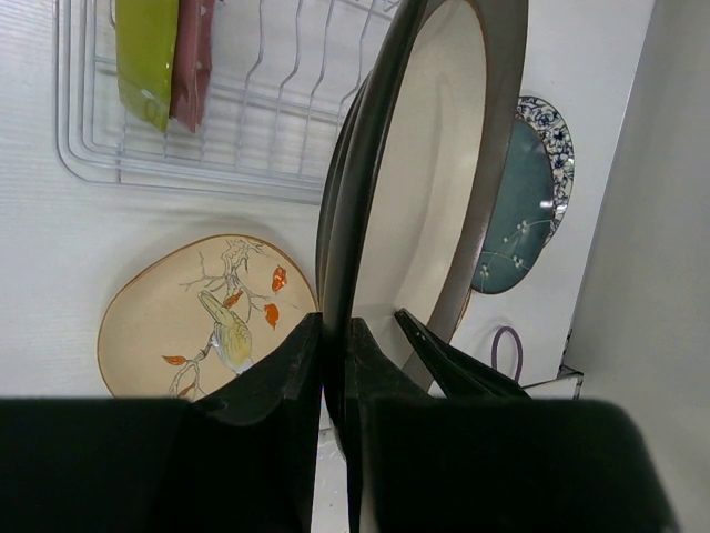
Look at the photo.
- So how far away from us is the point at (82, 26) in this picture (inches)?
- 12.4 in
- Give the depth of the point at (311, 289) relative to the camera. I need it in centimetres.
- 44.4 cm
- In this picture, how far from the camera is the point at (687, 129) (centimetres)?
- 65.7 cm
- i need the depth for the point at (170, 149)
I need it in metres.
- 0.365 m
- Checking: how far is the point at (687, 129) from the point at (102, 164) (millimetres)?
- 791 mm
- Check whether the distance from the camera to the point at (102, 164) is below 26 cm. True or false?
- false
